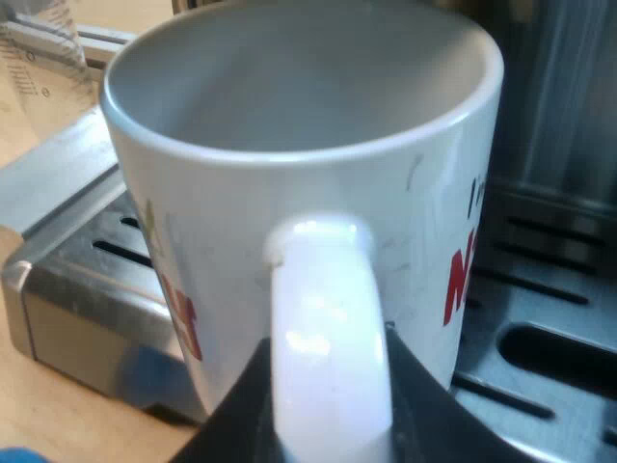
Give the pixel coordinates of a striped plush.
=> No striped plush in view.
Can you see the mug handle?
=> Yes.
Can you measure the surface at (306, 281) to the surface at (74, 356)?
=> 169 millimetres.
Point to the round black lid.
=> Not found.
